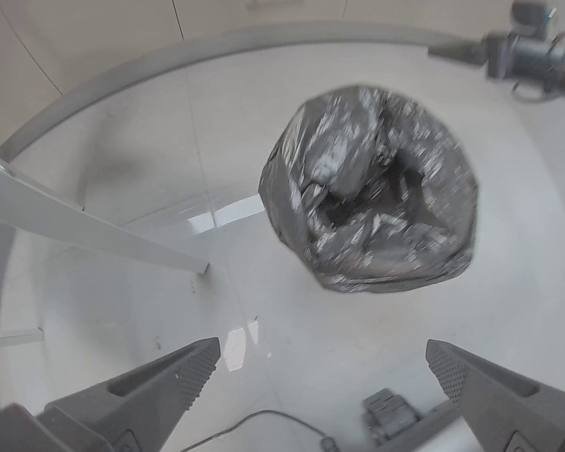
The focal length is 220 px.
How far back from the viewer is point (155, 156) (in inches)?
19.96

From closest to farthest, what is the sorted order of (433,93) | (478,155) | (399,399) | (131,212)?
1. (399,399)
2. (131,212)
3. (478,155)
4. (433,93)

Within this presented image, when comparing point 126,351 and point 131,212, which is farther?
point 131,212

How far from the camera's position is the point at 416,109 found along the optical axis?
0.773 ft

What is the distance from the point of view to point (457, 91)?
606mm

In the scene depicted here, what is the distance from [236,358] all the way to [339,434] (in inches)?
10.44

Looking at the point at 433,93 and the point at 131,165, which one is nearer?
the point at 131,165

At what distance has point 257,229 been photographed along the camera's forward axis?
0.459m

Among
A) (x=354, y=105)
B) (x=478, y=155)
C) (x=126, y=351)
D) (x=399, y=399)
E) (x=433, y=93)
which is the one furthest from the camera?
(x=433, y=93)

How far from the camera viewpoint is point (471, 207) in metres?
0.201

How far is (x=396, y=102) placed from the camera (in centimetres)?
24.3

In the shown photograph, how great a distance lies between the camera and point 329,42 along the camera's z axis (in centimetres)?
63.8

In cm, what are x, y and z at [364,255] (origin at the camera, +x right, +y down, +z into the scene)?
(7.1, 2.6, 18.6)

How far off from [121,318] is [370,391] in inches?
21.15

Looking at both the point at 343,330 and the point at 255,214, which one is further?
the point at 255,214

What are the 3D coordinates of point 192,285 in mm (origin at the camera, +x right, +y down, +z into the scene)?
(-179, 115, 427)

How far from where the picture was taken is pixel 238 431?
0.343 meters

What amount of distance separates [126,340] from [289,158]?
0.485 metres

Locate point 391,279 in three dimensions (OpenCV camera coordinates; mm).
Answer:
(99, 49, 186)

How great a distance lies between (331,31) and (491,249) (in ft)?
2.782

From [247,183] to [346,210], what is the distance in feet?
1.025

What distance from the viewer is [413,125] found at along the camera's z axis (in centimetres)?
23.2

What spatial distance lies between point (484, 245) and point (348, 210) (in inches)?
20.51
